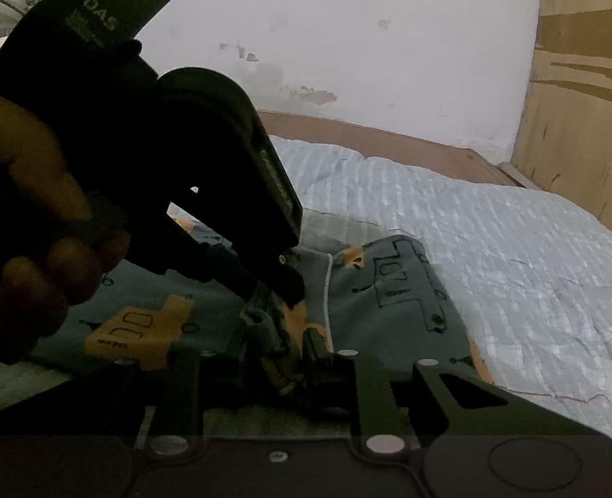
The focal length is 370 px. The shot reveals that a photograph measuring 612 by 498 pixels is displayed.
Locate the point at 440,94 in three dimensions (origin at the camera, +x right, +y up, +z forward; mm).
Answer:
(513, 578, 1238)

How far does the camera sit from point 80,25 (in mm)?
93

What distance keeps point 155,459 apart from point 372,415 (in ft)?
0.14

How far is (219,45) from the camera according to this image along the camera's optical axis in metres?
1.27

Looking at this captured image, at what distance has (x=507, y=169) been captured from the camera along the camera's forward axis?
3.919 ft

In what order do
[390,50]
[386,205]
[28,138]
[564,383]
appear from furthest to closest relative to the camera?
[390,50] → [386,205] → [564,383] → [28,138]

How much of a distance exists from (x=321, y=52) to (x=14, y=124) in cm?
135.5

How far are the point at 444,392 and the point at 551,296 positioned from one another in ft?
0.97

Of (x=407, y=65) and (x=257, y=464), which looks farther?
(x=407, y=65)

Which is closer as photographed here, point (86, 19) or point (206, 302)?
point (86, 19)

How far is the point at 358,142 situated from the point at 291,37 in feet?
1.86

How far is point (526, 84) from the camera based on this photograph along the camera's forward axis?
3.758ft

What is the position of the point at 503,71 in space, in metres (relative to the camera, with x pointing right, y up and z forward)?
(0.769, 0.671, 1.144)

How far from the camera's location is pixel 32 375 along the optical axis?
0.13m

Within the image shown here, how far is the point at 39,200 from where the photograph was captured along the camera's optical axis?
0.10 m

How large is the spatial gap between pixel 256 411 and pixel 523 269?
0.31 metres

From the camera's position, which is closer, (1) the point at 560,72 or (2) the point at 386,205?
(2) the point at 386,205

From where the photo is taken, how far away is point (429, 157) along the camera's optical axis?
1.02m

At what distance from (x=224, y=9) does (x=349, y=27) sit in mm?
495

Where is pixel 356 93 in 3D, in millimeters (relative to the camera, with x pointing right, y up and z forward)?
(197, 581, 1291)

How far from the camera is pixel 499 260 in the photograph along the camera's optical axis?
0.34m

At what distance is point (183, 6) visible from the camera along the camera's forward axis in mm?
1198

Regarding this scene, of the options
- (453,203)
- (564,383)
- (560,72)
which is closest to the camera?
(564,383)
